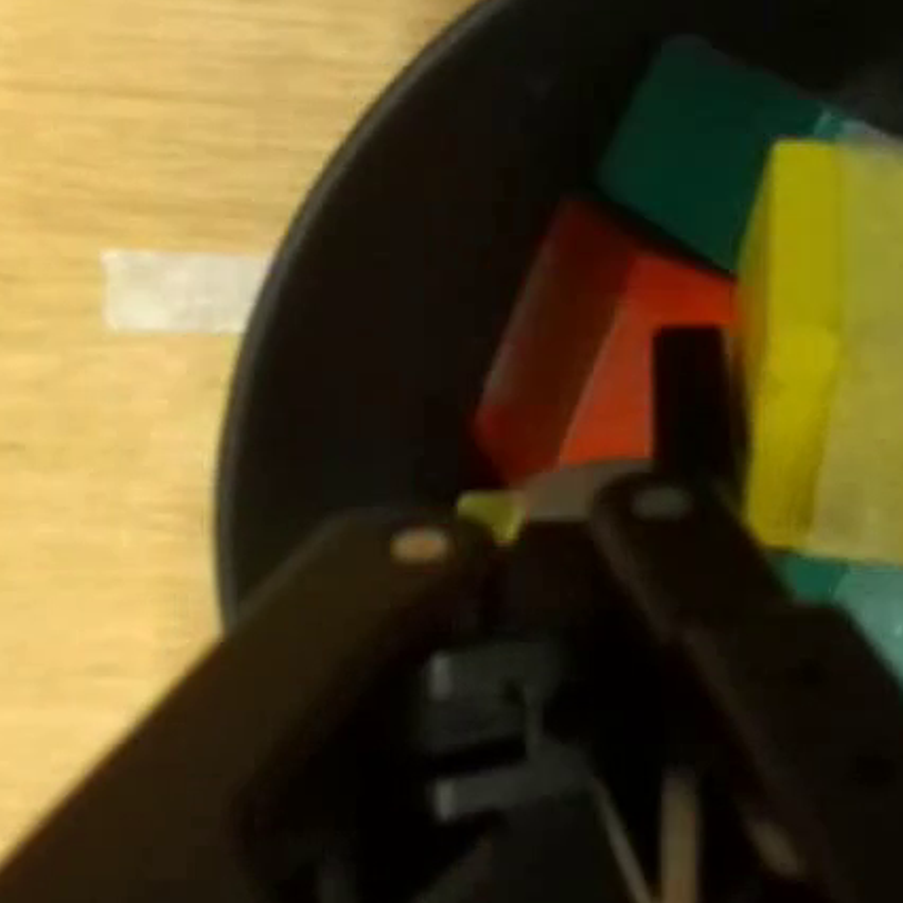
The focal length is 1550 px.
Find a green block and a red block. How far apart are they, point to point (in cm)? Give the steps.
Green block: pixel (713, 109), depth ~ 20.2 cm
Red block: pixel (562, 416), depth ~ 20.5 cm
Offset across the image ~ 4.5 cm
Depth offset = 20.5 - 20.2 = 0.3 cm
Straight-line distance = sqrt(offset across the image**2 + depth offset**2) = sqrt(4.5**2 + 0.3**2) = 4.5 cm
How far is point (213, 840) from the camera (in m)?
0.087
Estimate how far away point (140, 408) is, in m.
0.247
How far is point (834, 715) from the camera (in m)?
0.092
